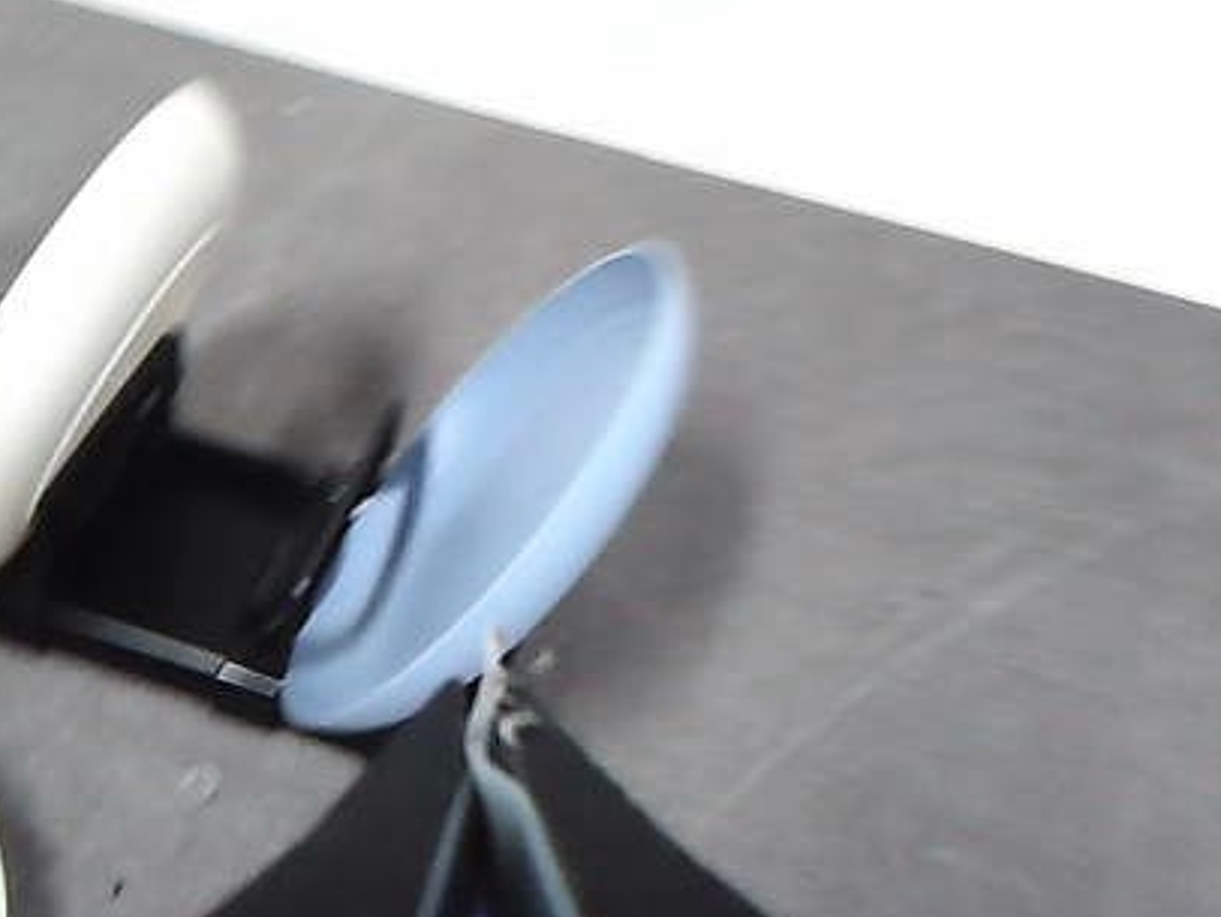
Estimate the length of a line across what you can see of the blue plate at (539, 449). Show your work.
True size ≈ 18.2 cm
Opposite edges: (317, 728), (684, 275)
Apparent size = √((684 - 317)² + (728 - 275)²) = 583 px
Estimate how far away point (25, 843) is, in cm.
44.2
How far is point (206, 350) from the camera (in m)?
0.627
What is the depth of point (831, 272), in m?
0.739
